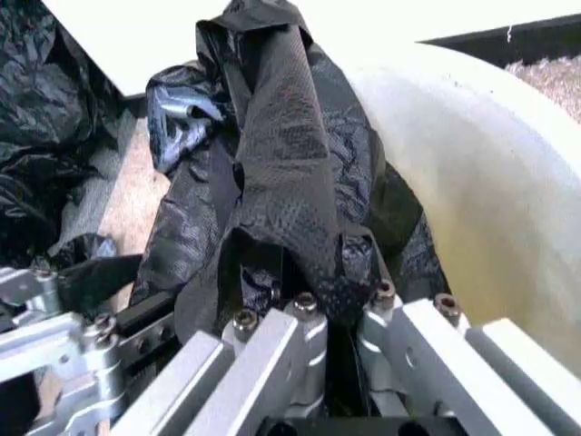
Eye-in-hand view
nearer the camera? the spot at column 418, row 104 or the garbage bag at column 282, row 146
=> The garbage bag at column 282, row 146
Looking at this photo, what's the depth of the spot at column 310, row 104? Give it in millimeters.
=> 139 mm
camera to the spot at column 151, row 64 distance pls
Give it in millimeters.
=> 619 mm
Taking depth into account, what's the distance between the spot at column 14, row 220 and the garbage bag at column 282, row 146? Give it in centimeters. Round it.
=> 73 cm
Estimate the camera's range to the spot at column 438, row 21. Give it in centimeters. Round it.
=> 42 cm
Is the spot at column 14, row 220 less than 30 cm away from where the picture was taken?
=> No
